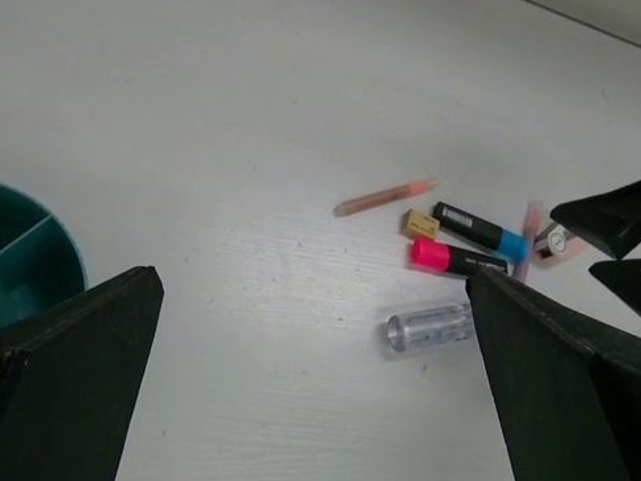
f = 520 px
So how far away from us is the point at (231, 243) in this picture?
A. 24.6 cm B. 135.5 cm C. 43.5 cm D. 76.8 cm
C. 43.5 cm

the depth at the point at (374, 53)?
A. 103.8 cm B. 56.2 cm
B. 56.2 cm

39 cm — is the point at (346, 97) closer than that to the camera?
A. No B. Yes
A. No

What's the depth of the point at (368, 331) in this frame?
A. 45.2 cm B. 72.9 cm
A. 45.2 cm

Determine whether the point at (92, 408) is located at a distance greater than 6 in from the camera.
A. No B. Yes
A. No

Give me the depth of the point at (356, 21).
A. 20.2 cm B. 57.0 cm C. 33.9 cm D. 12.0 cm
B. 57.0 cm

